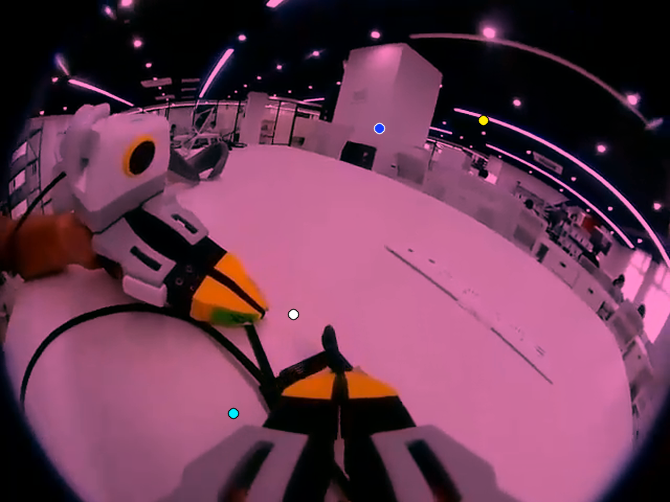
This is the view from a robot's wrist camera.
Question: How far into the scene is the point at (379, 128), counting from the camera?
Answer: Approx. 2.260 m

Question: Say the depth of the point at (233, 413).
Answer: Approx. 0.091 m

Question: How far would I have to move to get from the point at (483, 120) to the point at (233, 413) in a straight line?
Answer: Approx. 5.801 m

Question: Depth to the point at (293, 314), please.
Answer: Approx. 0.165 m

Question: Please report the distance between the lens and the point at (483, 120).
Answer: Approx. 3.364 m

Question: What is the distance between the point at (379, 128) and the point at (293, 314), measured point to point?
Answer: Approx. 2.762 m

